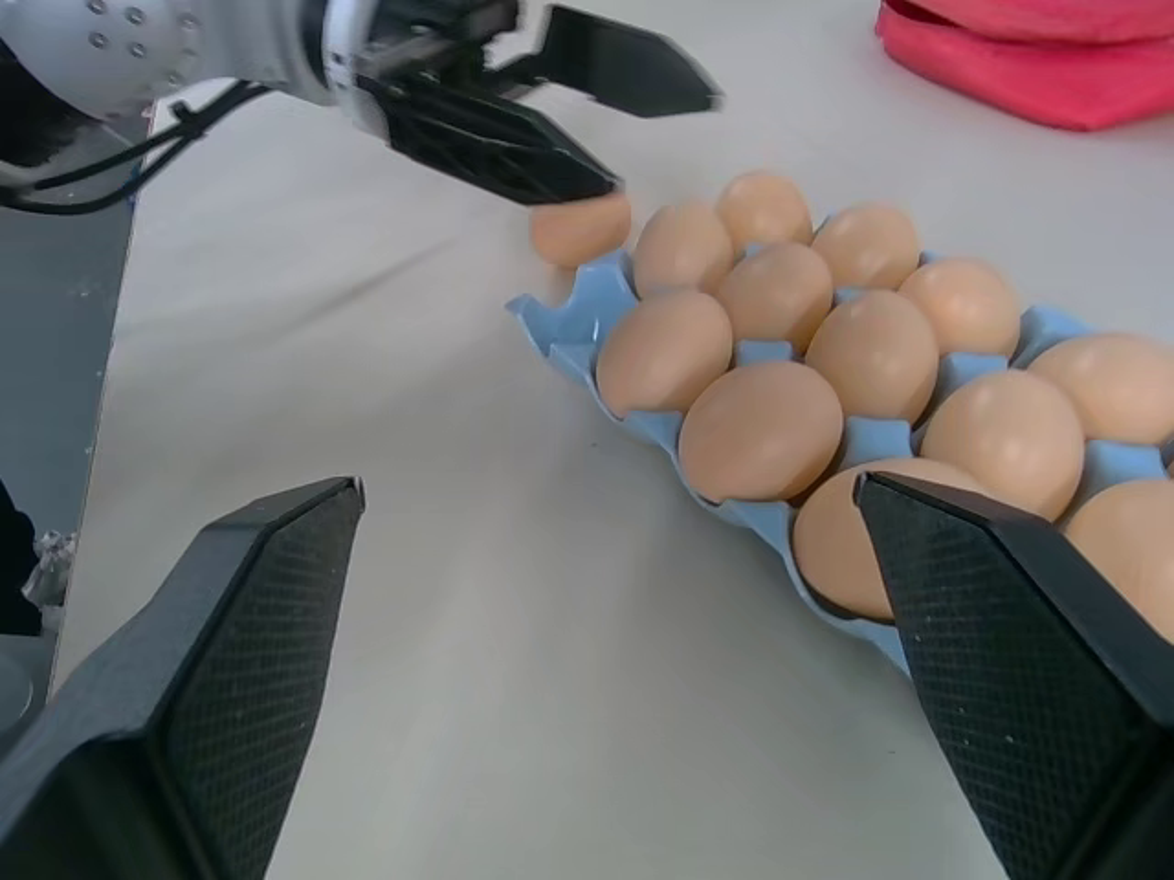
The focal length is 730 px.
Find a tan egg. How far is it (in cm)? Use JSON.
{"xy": [874, 347], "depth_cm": 21.2}
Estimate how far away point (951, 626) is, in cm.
7.9
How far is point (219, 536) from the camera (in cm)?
7.3
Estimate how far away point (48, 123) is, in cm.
24.0
